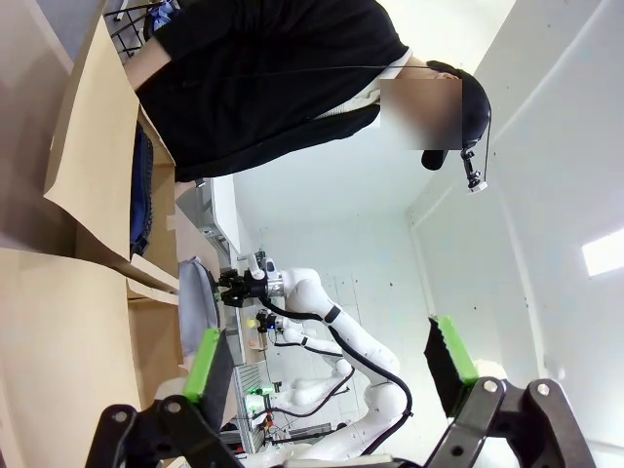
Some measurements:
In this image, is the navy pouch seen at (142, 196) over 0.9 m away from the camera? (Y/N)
N.

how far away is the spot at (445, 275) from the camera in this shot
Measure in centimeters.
From the lens, the spot at (445, 275) is about 355.9 cm away.

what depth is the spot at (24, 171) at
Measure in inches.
The range from the camera to the spot at (24, 171) is 11.3 in.

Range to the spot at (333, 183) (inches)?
In camera coordinates, the spot at (333, 183) has a depth of 138.0 in.

